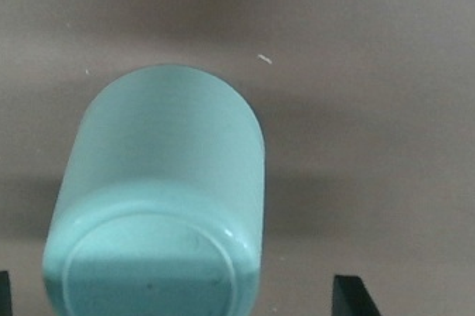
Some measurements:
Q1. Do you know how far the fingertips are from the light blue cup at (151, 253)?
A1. Approximately 3.7 cm

